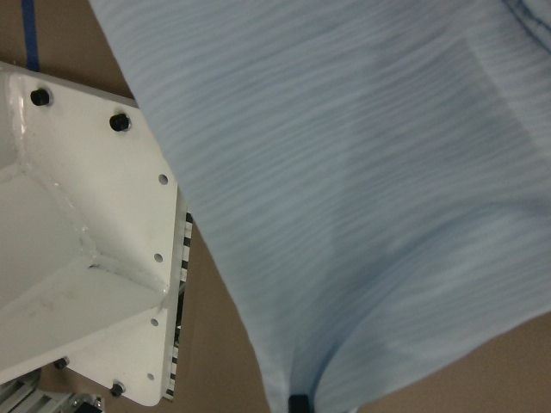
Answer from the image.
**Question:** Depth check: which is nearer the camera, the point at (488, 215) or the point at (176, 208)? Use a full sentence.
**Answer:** Looking at the point at (488, 215) and the point at (176, 208), the camera sits closer to the point at (488, 215).

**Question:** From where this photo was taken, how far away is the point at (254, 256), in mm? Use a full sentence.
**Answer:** Looking through the camera, the point at (254, 256) is about 197 mm away.

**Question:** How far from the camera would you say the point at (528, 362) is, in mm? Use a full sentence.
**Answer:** Looking through the camera, the point at (528, 362) is about 226 mm away.

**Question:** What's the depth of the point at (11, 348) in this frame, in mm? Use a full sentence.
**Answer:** The camera sees the point at (11, 348) at a depth of 230 mm.

